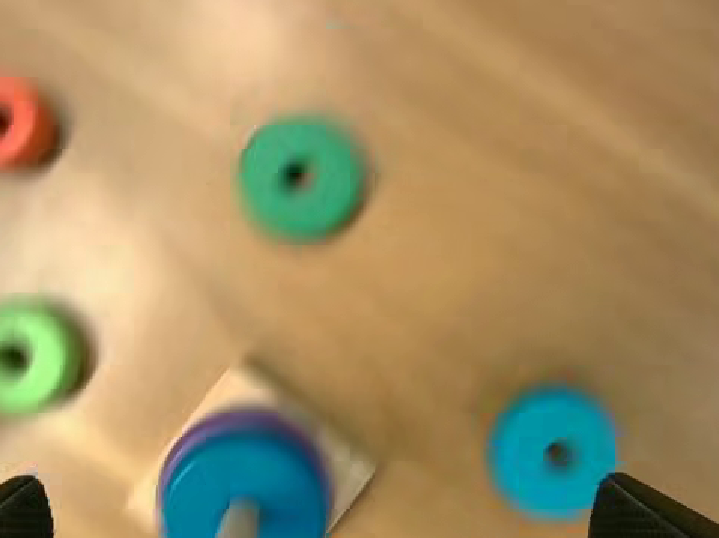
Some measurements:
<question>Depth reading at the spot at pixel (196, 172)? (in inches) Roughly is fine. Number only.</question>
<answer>11</answer>
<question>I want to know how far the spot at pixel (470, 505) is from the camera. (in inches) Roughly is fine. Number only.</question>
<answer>11</answer>
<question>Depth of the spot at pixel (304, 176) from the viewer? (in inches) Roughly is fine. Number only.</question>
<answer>11</answer>
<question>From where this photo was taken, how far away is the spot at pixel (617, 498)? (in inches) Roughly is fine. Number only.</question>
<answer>3</answer>
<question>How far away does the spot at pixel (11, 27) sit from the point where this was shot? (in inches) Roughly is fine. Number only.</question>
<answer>11</answer>
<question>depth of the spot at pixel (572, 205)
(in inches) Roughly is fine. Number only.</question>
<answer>12</answer>
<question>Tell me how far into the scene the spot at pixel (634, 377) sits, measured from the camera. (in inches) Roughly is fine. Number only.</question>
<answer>12</answer>
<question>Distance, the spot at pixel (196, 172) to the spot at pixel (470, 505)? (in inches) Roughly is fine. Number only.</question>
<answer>8</answer>
